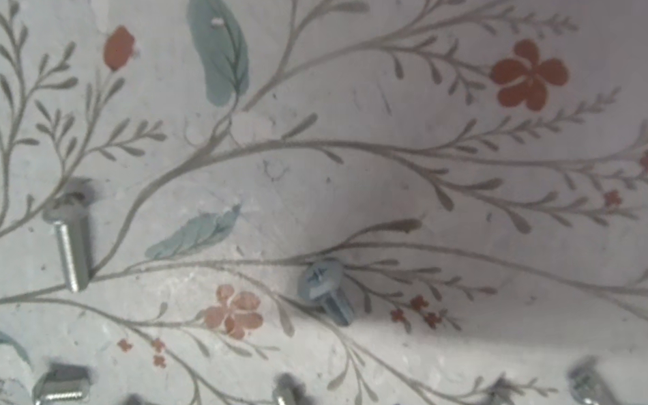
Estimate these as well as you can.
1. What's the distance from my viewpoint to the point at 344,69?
I'd estimate 10.0 cm.
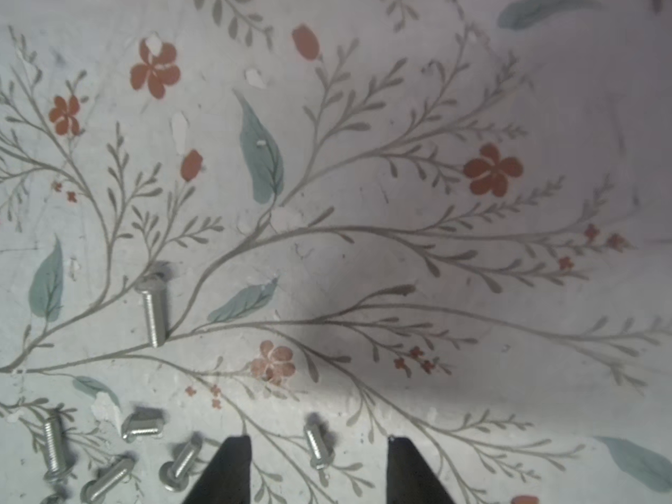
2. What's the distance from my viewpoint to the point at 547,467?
I'd estimate 11.8 cm.
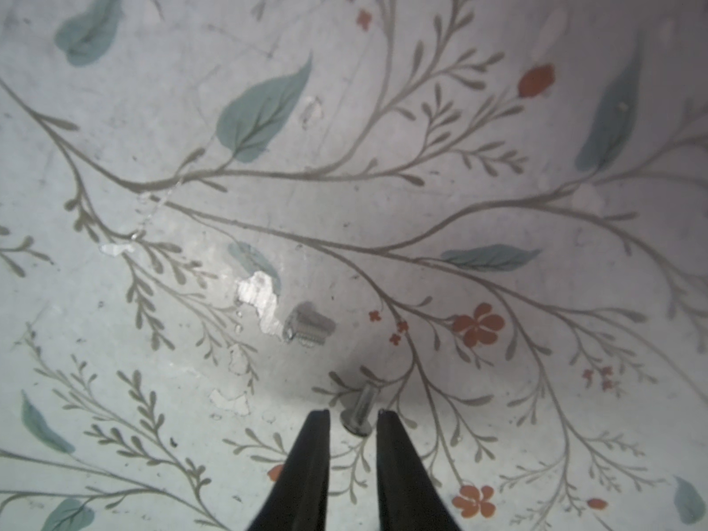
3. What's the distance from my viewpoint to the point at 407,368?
I'd estimate 10.5 cm.
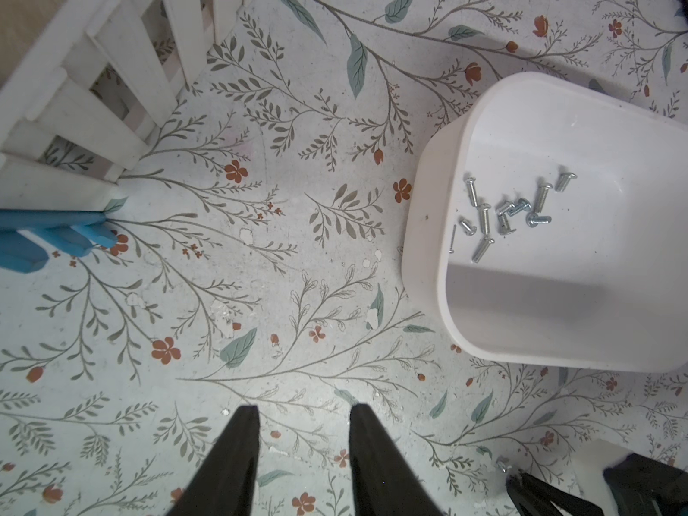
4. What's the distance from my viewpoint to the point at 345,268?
I'd estimate 22.5 cm.
